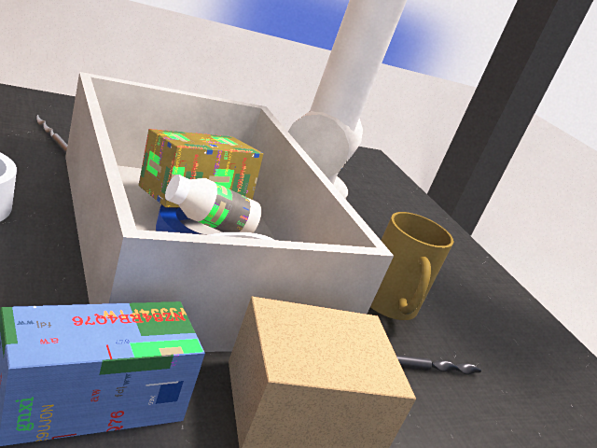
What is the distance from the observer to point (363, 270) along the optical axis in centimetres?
59.2

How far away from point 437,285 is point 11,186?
546 mm

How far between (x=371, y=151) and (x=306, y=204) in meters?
0.563

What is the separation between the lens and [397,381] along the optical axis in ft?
1.637

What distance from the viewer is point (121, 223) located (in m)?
0.490

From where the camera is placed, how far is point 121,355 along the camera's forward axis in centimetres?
42.9

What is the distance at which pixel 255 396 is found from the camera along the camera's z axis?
473mm

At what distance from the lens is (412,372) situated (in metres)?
0.649

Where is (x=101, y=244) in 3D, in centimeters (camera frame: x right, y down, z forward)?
(-17.8, 1.8, 55.1)

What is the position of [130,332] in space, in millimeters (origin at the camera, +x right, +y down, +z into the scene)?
(-125, 80, 452)

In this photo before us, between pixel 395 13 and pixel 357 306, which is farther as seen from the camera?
pixel 395 13

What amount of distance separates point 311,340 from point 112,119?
17.79 inches

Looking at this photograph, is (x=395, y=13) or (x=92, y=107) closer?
(x=92, y=107)

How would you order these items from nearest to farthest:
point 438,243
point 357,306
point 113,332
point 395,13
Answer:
point 113,332, point 357,306, point 438,243, point 395,13

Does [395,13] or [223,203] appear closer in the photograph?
[223,203]

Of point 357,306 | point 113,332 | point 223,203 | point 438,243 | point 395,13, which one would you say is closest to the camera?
point 113,332

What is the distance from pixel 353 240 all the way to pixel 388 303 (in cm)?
12.3

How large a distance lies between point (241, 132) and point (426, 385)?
442 millimetres

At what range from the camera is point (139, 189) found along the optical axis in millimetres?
800

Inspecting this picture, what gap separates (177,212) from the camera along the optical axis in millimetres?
746

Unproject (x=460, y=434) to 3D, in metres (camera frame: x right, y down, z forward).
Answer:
(0.154, 0.200, 0.588)

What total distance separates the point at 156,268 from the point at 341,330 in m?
0.168

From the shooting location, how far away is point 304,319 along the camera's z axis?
531 millimetres
